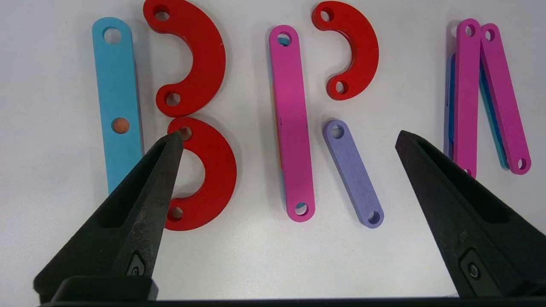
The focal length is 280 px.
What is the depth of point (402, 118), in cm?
21.6
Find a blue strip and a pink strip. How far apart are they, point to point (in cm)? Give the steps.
Blue strip: pixel (114, 59), depth ≈ 15.5 cm
Pink strip: pixel (292, 130), depth ≈ 18.7 cm
Offset across the image ≈ 11.0 cm
Depth offset = 18.7 - 15.5 = 3.2 cm
Distance = √(offset across the image² + depth offset²) = √(11.0² + 3.2²) = 11.5 cm
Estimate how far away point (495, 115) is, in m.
0.229
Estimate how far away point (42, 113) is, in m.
0.159
